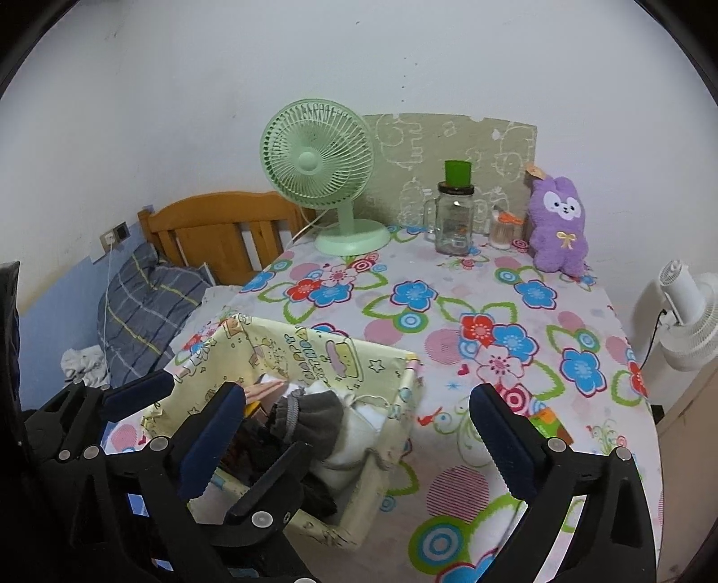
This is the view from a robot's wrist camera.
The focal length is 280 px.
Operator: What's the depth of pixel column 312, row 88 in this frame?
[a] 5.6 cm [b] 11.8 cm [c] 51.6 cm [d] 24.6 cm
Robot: c
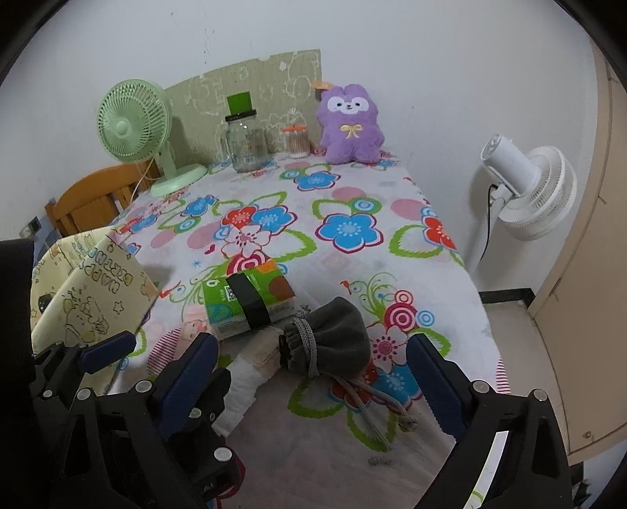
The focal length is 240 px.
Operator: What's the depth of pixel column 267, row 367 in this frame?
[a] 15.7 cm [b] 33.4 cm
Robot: a
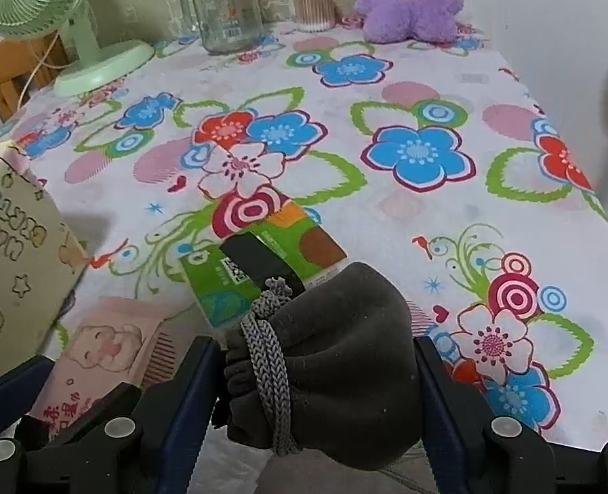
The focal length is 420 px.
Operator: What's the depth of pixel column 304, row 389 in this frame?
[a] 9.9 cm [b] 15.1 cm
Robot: a
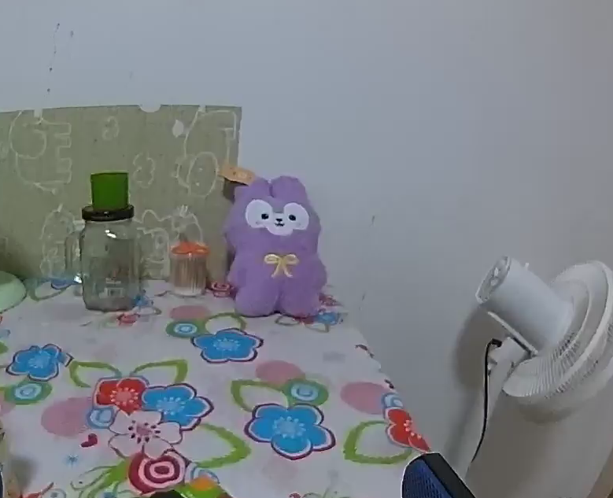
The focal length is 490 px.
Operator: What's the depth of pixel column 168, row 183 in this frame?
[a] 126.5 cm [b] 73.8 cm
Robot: b
